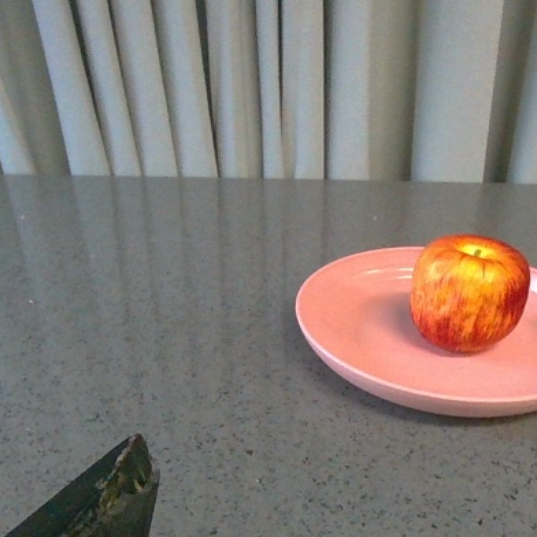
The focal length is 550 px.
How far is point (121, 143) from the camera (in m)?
0.69
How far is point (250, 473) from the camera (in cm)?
25.5
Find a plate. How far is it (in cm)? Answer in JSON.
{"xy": [354, 304], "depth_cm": 38.5}
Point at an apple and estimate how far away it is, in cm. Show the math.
Location: (469, 285)
Opposite edges: (459, 352), (478, 236)
Span in pixels = sqrt((478 - 459)^2 + (352 - 236)^2) = 118 px
True span: about 7.0 cm
Distance from the camera = focal length * true span / span in pixels = 550 * 7.0 / 118 = 32.6 cm
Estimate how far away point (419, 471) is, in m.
0.26
